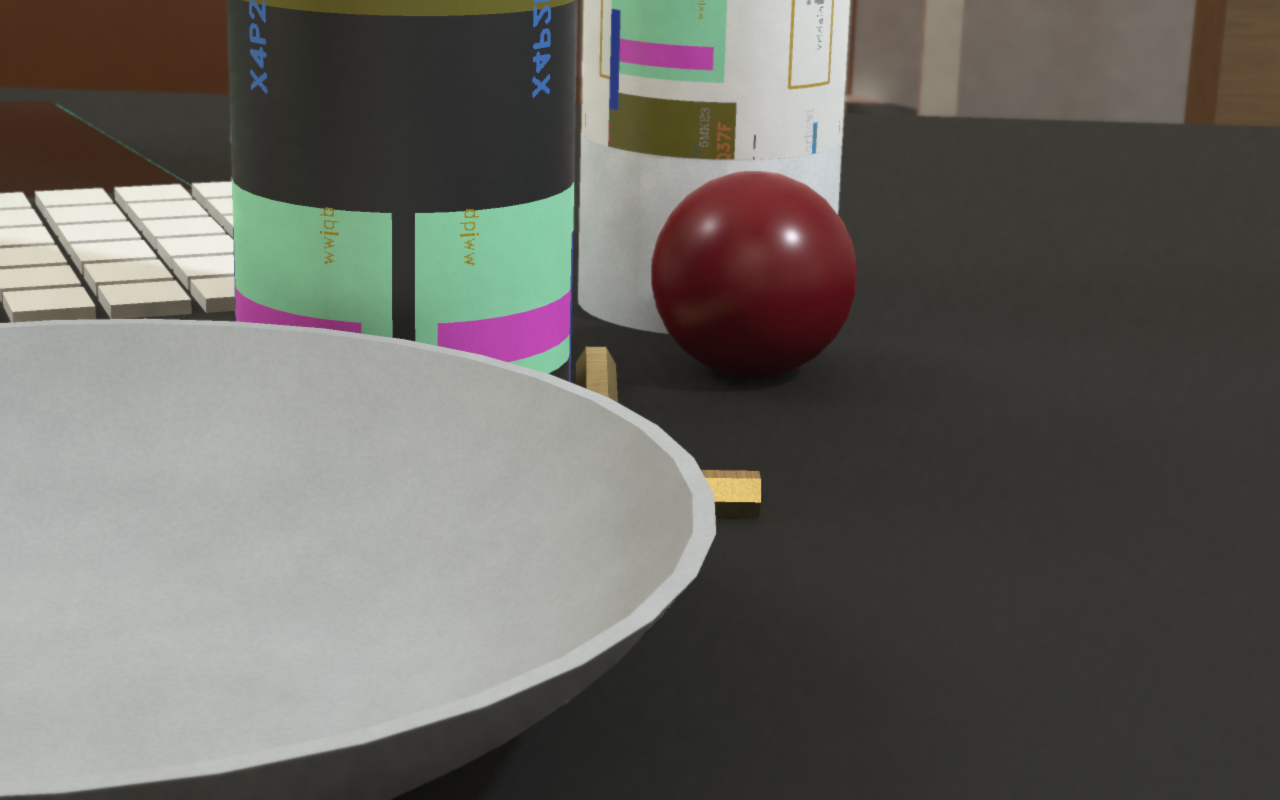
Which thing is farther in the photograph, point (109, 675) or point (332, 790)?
point (109, 675)

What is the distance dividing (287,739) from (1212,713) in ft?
0.426

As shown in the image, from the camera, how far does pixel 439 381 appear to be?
1.212 ft

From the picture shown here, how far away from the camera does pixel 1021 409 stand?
1.505 ft

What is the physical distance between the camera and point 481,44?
0.380 meters

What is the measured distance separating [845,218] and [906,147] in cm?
11.1

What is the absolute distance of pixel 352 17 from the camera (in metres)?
0.375

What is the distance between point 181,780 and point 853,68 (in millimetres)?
4828

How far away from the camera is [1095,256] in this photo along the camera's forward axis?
589 millimetres

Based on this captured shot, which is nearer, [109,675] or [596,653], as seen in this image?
[596,653]

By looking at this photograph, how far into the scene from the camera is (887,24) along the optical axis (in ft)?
15.945

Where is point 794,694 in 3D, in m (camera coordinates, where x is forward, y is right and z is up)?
(0.324, 0.022, -0.042)

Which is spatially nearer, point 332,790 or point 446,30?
point 332,790

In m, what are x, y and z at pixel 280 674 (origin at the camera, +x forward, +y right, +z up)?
(0.316, -0.050, -0.038)

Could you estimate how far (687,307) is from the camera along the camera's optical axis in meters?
0.457

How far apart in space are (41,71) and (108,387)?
3.594 meters

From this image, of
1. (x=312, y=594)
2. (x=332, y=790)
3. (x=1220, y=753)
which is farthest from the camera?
(x=312, y=594)

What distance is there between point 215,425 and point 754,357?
12.6cm

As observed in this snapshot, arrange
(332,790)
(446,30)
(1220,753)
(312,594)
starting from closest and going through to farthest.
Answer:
(332,790), (1220,753), (312,594), (446,30)

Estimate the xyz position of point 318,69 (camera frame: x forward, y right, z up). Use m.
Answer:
(0.379, -0.054, 0.055)

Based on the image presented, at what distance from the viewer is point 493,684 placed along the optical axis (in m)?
0.303

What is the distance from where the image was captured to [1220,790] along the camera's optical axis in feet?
0.980
